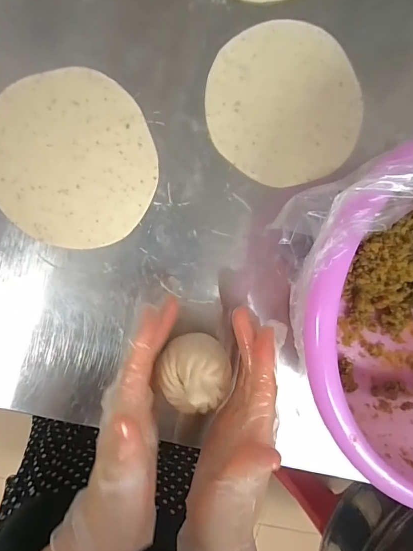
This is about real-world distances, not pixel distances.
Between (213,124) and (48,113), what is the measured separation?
5.00 inches

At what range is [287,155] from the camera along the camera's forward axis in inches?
12.51

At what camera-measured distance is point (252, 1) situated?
11.83 inches

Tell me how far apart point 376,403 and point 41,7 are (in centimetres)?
42.7

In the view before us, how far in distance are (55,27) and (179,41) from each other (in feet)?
0.312

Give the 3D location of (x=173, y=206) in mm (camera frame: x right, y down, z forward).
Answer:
(-27, -57, 310)

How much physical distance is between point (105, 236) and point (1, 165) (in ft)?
0.302

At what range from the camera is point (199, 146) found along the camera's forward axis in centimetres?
30.7

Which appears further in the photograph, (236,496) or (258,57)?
(258,57)

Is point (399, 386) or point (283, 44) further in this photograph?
point (399, 386)

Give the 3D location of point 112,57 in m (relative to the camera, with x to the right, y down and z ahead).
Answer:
(-0.074, -0.172, 0.295)

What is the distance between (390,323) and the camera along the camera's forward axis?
0.328 meters

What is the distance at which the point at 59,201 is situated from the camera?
0.291m

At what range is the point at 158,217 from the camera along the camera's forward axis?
12.15 inches

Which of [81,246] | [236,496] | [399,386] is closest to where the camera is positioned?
[236,496]

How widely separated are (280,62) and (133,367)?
266 millimetres

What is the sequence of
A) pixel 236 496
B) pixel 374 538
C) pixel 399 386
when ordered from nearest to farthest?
pixel 236 496 < pixel 399 386 < pixel 374 538

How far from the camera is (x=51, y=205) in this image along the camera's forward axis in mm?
290

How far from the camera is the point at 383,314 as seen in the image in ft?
1.085

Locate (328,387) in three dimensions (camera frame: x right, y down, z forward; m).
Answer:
(0.076, 0.070, 0.232)

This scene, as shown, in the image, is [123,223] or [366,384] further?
[366,384]

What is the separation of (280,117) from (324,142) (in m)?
0.044

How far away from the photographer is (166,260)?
314mm
